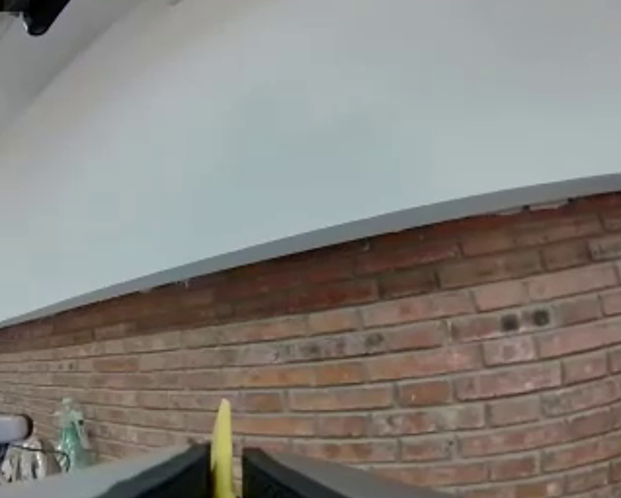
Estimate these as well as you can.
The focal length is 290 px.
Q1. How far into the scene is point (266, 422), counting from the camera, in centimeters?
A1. It's about 61 cm away.

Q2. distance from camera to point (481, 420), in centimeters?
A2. Maybe 52 cm.

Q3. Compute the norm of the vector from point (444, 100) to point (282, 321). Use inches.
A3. It's about 23 in.

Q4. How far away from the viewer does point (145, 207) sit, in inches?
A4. 29 in.

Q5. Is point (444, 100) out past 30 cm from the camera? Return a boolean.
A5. True

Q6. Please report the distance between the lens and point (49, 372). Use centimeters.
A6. The depth is 83 cm.

